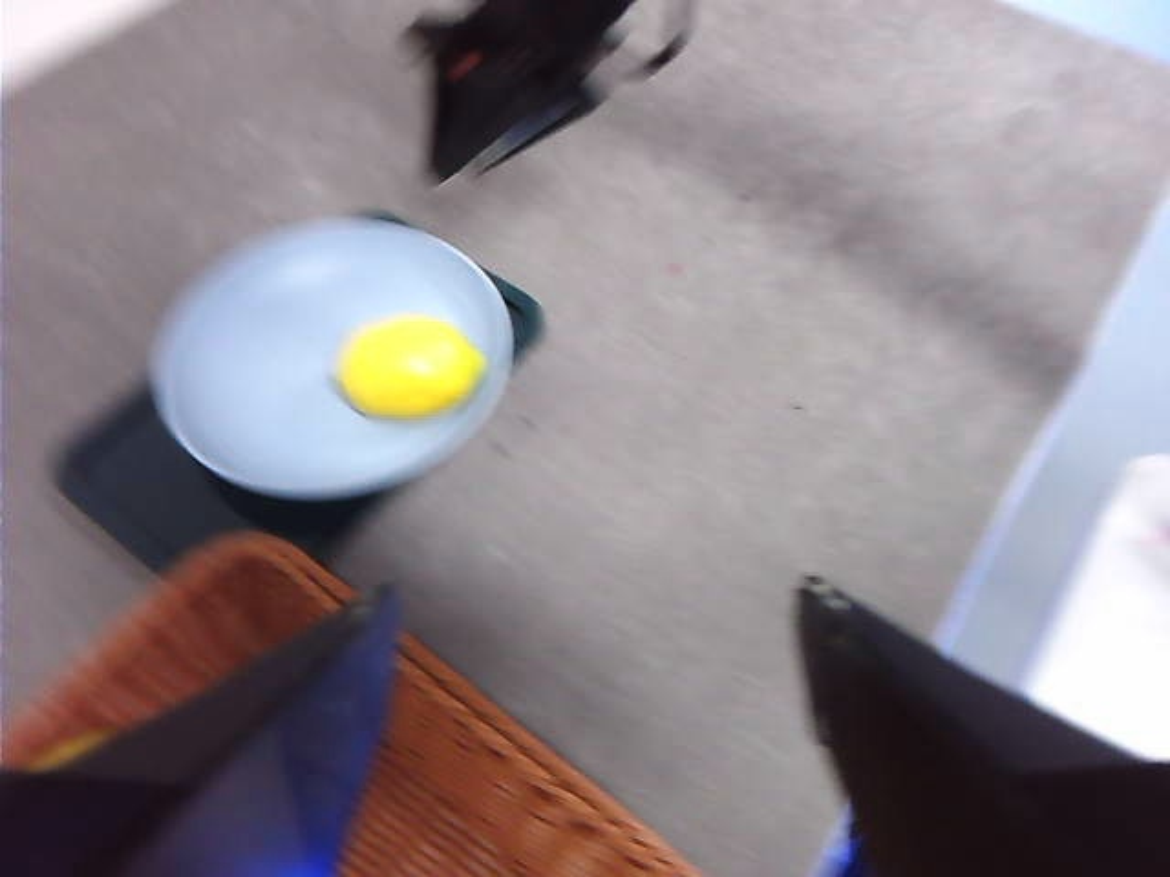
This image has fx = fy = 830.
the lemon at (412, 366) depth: 45.1 cm.
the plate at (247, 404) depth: 49.9 cm.
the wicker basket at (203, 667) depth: 39.4 cm.
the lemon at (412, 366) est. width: 8.2 cm.
